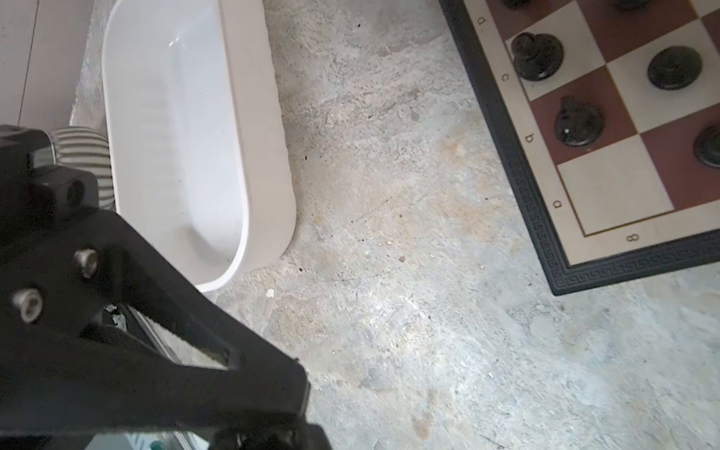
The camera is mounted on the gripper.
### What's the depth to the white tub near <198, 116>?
38.8 centimetres

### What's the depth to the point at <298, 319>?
33.5 centimetres

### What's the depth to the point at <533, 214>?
23.3 centimetres

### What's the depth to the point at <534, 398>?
25.4 centimetres

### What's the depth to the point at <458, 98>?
26.6 centimetres

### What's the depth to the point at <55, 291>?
9.5 centimetres

